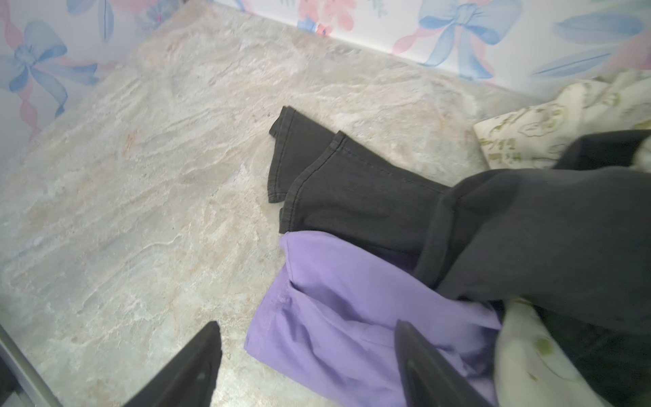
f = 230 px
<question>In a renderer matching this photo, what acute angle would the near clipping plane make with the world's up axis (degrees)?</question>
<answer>67</answer>
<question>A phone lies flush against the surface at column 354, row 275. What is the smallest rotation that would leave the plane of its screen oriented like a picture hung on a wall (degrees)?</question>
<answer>41</answer>
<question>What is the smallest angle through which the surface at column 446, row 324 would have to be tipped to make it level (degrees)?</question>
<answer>43</answer>
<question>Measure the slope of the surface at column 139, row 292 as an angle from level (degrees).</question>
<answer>0</answer>
